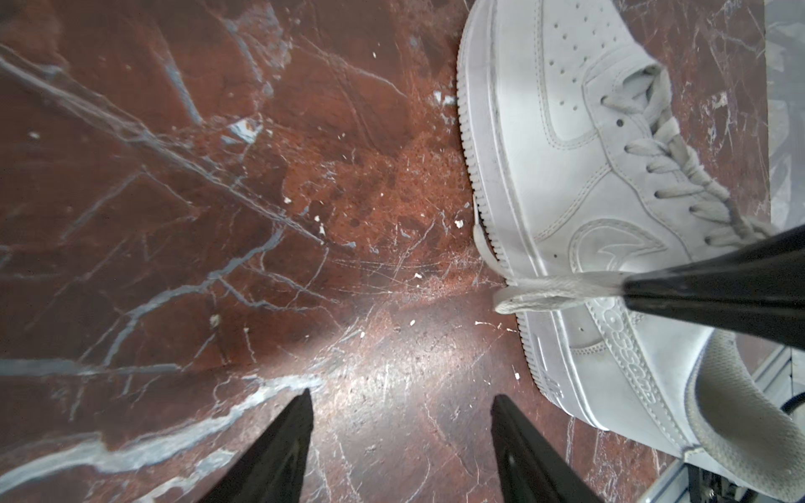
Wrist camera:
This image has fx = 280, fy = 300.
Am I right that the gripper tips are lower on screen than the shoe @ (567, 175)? Yes.
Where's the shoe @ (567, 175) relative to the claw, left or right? Looks like right.
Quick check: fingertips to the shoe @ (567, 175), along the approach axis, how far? The shoe @ (567, 175) is 3 in ahead.
